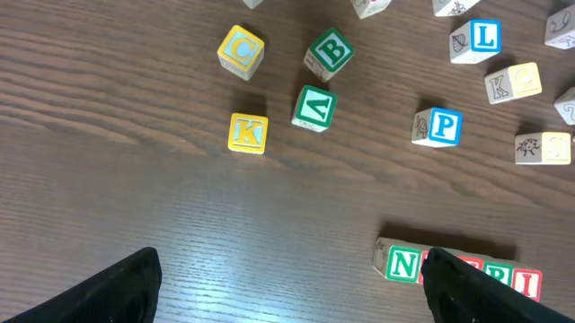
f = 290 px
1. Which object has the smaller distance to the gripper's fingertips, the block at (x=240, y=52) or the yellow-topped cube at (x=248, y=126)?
yellow-topped cube
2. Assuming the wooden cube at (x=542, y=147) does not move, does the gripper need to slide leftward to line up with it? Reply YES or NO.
NO
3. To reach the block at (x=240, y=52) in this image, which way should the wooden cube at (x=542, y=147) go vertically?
up
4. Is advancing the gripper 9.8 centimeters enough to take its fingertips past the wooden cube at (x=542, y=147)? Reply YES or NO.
NO
